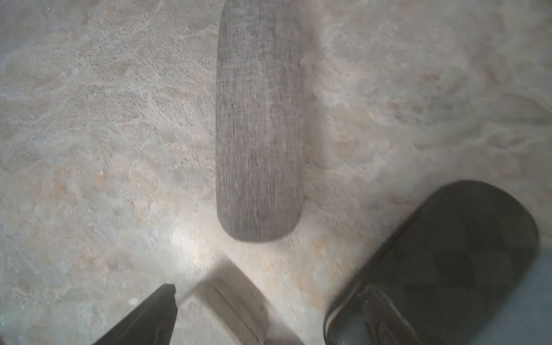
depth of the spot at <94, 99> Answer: around 19.1 cm
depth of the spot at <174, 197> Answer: around 18.1 cm
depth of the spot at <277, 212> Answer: around 12.9 cm
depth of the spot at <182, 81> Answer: around 18.3 cm
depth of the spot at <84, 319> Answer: around 18.6 cm
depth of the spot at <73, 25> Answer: around 19.5 cm
